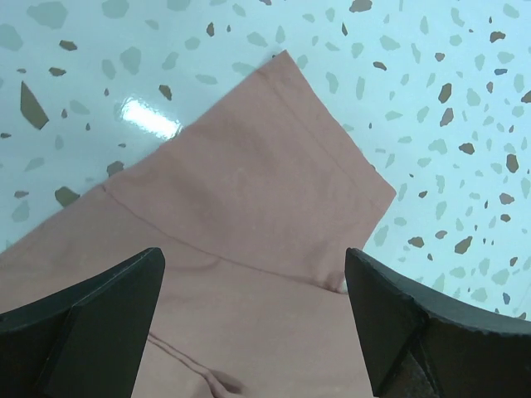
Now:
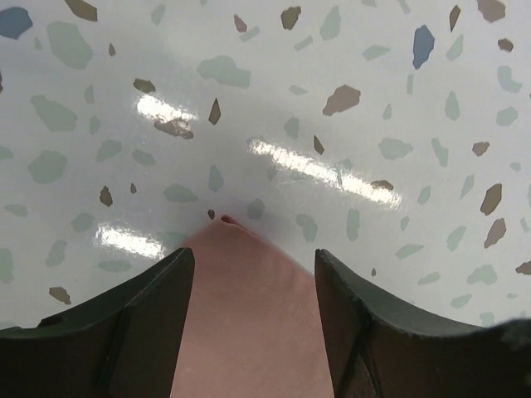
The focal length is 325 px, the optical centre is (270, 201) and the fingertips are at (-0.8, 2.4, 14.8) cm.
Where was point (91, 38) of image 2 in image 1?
out of view
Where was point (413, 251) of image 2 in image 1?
[396, 117]
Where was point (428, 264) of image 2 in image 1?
[404, 129]
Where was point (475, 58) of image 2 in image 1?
out of view
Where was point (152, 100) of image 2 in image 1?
out of view
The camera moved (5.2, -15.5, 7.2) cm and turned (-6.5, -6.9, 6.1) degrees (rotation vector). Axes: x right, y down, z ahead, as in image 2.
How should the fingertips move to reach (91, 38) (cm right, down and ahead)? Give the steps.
Same point in image 1: out of view, so can't triangulate
Depth ~ 15.0 cm
Right of the camera ~ -8.4 cm
Down from the camera ~ -7.7 cm
Offset = (right, down, depth) - fingertips = (-8.4, -7.7, 15.0) - (-0.8, 2.4, 14.8) = (-7.6, -10.1, 0.2) cm
Would the fingertips close on that exact spot? no
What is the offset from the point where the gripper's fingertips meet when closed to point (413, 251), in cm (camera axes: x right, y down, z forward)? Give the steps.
Same point in image 1: (396, 117)
Lens distortion: small
Corrected for the turn = (396, 117) rotated by (6.5, 6.9, -6.1) degrees = (437, 54)
Disparity in y = 54 - 251 = -197 px
Pixels from centre = 54 - 201 = -147 px
Depth = (focal length * move down - pixels from centre * move ahead) / disparity = (325 * (-15.5) - (-147) * 7.2) / (-197) = (-5037.5 - (-1058.4)) / (-197) = -3979.1 / (-197) = 20.2 cm
Right of the camera = (x - centre x) * depth / focal length = (413 - 270) * 20.2 / 325 = 8.9 cm
Down from the camera = (y - centre y) * depth / focal length = (251 - 201) * 20.2 / 325 = 3.1 cm
Offset = (right, down, depth) - fingertips = (8.9, 3.1, 20.2) - (-0.8, 2.4, 14.8) = (9.7, 0.7, 5.4) cm
Would the fingertips close on that exact spot? no
